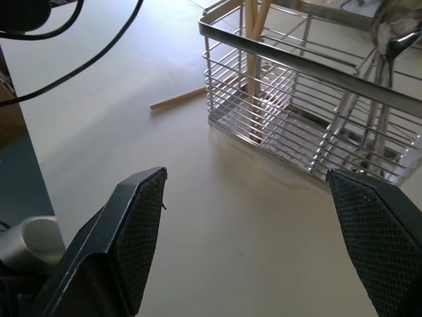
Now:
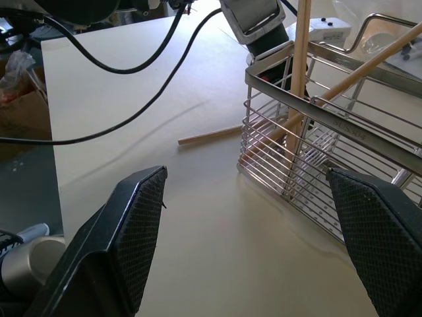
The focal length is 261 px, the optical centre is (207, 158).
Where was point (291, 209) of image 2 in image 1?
[260, 151]
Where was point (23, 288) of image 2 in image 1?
[22, 265]
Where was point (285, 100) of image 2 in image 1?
[236, 43]
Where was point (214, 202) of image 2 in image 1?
[190, 156]
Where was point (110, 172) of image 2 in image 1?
[87, 143]
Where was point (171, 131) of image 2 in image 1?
[142, 99]
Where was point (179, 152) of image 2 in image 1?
[152, 117]
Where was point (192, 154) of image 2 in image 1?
[165, 116]
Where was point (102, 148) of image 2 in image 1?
[76, 122]
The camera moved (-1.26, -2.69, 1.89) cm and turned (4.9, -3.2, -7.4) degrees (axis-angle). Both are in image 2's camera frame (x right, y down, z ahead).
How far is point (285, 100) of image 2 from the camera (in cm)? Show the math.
Same point in image 1: (236, 43)
Lens distortion: small
Corrected for the turn = (236, 43) rotated by (-4.9, 3.2, 7.4) degrees = (263, 73)
Disparity in y = 73 − 100 = -27 px
Pixels from centre = 73 − 158 = -85 px
Depth = (focal length × move down − pixels from centre × move ahead) / disparity = (261 × (-2.69) − (-85) × 1.89) / (-27) = (-702.09 − (-160.65)) / (-27) = -541.44 / (-27) = 20.1 cm
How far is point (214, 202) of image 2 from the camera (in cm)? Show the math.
Same point in image 1: (190, 156)
Lens distortion: small
Corrected for the turn = (190, 156) rotated by (-4.9, 3.2, 7.4) degrees = (204, 177)
Disparity in y = 177 − 202 = -25 px
Pixels from centre = 177 − 158 = 19 px
Depth = (focal length × move down − pixels from centre × move ahead) / disparity = (261 × (-2.69) − 19 × 1.89) / (-25) = (-702.09 − 35.91) / (-25) = -738 / (-25) = 29.5 cm
